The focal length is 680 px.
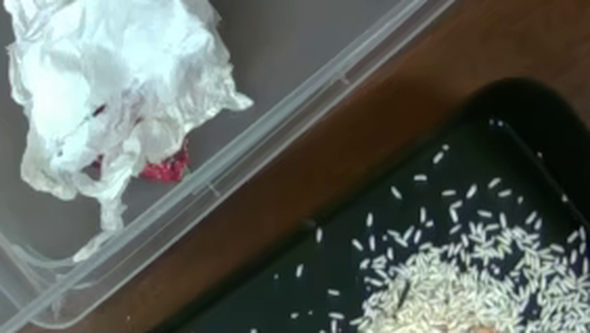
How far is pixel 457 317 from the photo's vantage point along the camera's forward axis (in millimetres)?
348

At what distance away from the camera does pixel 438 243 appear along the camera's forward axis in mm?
352

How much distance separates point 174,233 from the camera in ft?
1.130

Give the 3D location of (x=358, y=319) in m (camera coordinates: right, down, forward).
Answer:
(0.030, 0.076, 0.347)

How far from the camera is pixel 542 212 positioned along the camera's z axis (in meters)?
0.356

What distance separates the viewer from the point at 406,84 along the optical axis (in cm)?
36.0

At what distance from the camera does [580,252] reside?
355 millimetres

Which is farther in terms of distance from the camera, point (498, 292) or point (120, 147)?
point (498, 292)

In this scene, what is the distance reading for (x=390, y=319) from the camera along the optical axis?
13.66 inches

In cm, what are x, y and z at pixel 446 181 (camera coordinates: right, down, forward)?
(7.2, 0.8, 35.5)

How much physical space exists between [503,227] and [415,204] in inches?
1.67

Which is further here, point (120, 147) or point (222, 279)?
point (222, 279)

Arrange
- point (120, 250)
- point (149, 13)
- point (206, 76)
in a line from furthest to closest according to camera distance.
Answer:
point (206, 76) → point (149, 13) → point (120, 250)

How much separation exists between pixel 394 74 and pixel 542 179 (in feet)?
0.285

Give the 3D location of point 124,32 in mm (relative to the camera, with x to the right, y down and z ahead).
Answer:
(-78, -61, 303)

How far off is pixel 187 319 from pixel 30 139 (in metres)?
0.121

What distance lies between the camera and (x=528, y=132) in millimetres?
354

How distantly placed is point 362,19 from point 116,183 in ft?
0.489

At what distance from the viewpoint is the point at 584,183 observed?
34.3 centimetres

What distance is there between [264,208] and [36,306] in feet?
0.454

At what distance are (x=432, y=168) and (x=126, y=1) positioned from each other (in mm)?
169

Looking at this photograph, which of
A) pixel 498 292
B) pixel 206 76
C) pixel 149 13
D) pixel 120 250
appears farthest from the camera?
pixel 498 292
